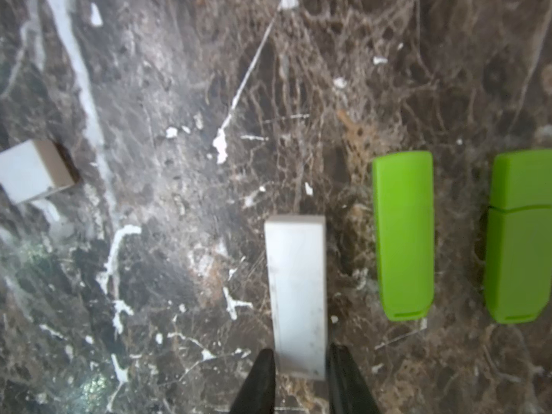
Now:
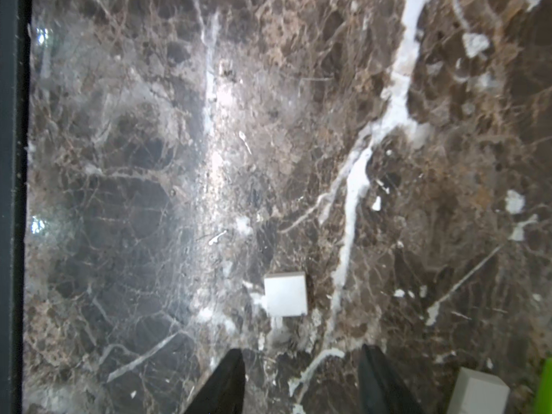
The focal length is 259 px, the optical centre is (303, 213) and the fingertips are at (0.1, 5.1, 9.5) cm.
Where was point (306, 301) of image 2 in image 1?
[52, 172]
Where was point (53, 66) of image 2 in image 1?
out of view
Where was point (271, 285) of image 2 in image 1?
[0, 165]
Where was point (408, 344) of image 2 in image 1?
[206, 194]
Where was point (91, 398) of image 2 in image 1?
out of view
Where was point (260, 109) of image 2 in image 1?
out of view
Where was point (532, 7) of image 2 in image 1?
out of view
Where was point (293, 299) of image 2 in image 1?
[32, 174]
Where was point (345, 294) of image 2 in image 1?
[110, 155]
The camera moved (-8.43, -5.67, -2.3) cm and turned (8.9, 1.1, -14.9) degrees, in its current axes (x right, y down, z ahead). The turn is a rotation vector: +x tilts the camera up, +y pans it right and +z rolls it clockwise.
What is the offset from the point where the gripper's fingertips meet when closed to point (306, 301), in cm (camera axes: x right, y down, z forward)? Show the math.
In image 1: (52, 172)
Lens distortion: small
Without the rotation = (52, 172) rotated by (-8.9, -1.1, 14.9) degrees = (64, 149)
Shift in x = 64 - 306 = -242 px
Pixels from centre = 64 - 303 = -239 px
Depth = (focal length · move right - pixels from centre · move ahead) / shift = (259 · (-8.43) - (-239) · (-2.3)) / (-242) = (-2183.37 - 549.7) / (-242) = -2733.07 / (-242) = 11.3 cm
Right of the camera ≈ 0.1 cm
Down from the camera ≈ 3.6 cm
From the fingertips = (right, down, depth) - fingertips = (0.1, 3.6, 11.3) - (0.1, 5.1, 9.5) = (0.0, -1.5, 1.8) cm
If I closed now, would that point be between the fingertips? no
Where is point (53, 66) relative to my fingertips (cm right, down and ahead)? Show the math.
In image 1: out of view, so can't triangulate
Estimated depth ≈ 11.5 cm
Right of the camera ≈ -11.1 cm
Down from the camera ≈ -6.1 cm
From the fingertips = (right, down, depth) - fingertips = (-11.1, -6.1, 11.5) - (0.1, 5.1, 9.5) = (-11.2, -11.2, 2.0) cm
If I closed now, would that point be between the fingertips? no
